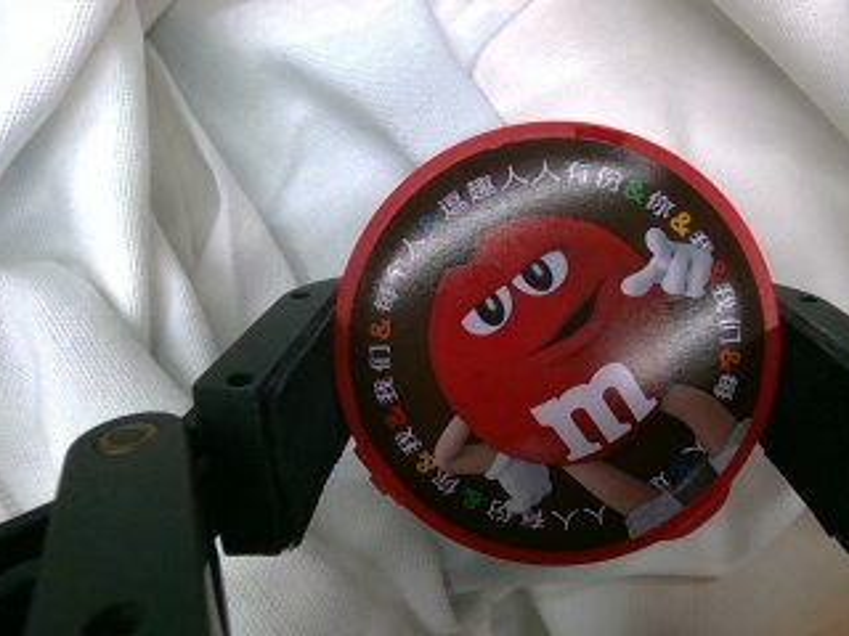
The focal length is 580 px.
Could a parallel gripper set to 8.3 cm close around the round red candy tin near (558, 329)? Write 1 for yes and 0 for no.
1

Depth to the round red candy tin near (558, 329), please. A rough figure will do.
The camera is 8 cm from the round red candy tin near (558, 329).

